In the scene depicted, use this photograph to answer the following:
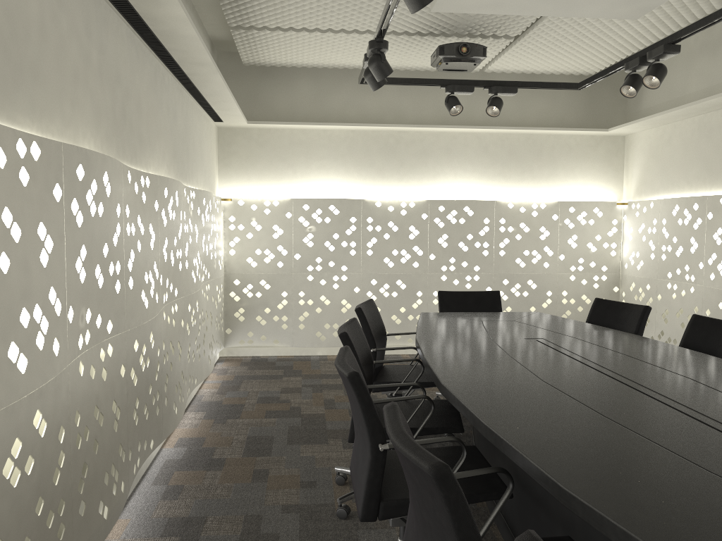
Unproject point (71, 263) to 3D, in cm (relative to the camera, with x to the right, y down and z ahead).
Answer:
(-87, -2, 187)

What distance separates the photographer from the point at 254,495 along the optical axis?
2717 millimetres

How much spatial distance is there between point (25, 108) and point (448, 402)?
199 cm

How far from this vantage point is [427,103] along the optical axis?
5.59 m

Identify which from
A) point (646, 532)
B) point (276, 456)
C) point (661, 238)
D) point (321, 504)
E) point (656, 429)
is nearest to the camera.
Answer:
point (646, 532)

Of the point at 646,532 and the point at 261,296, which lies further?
the point at 261,296

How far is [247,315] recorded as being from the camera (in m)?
5.44

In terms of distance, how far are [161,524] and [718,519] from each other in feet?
6.65

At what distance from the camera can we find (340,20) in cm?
402

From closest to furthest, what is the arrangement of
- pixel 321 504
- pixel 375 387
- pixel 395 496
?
pixel 395 496 < pixel 375 387 < pixel 321 504

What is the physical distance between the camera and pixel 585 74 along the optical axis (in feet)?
17.7

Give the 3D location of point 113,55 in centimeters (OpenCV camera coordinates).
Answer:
(-98, -85, 247)

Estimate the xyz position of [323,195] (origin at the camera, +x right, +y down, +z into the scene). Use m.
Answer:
(-0.33, -0.67, 5.57)

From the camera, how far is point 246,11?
12.6 feet

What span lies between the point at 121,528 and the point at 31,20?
1.82m

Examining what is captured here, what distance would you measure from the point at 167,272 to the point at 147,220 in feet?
1.61

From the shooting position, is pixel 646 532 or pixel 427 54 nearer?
pixel 646 532

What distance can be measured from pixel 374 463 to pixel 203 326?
2754mm

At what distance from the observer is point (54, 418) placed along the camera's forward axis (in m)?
1.72

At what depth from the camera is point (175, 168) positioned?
12.1 ft

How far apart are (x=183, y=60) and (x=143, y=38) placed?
393 mm

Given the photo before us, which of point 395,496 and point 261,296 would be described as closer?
point 395,496

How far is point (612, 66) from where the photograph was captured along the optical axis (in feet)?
11.7
